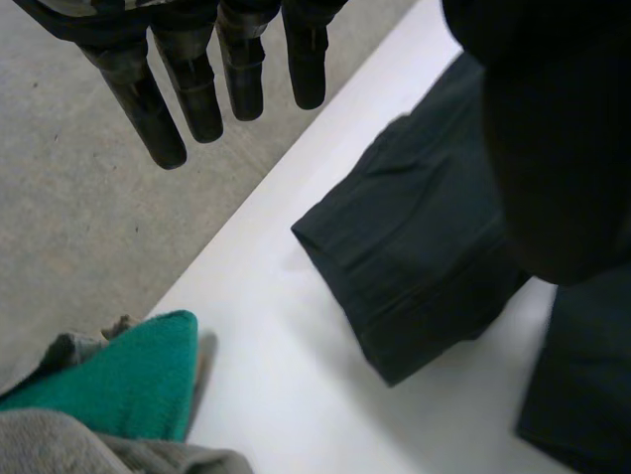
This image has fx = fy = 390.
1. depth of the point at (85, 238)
57.3 centimetres
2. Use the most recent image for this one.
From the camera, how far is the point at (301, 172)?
56.7 centimetres
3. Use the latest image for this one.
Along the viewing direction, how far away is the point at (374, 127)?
48.4 centimetres
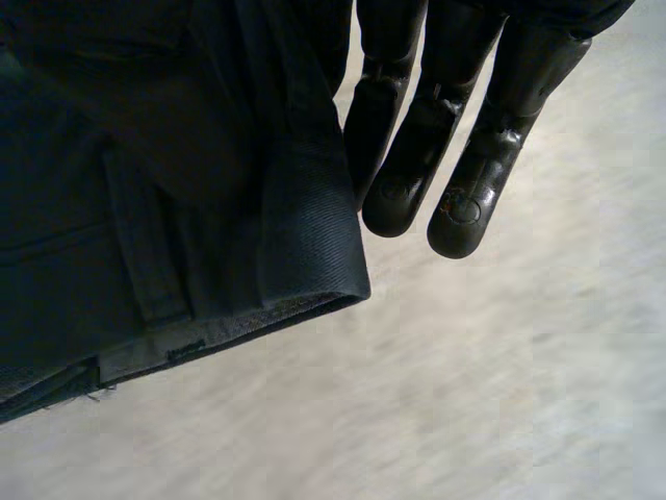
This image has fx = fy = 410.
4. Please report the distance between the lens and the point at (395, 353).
39.6 centimetres
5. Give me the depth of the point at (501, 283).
41.2 centimetres
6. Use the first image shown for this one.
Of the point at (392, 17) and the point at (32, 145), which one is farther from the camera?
The point at (392, 17)
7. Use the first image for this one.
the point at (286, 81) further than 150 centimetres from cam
No
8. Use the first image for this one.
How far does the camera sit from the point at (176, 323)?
35.4 centimetres
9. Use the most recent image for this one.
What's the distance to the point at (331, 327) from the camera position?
39.7 centimetres
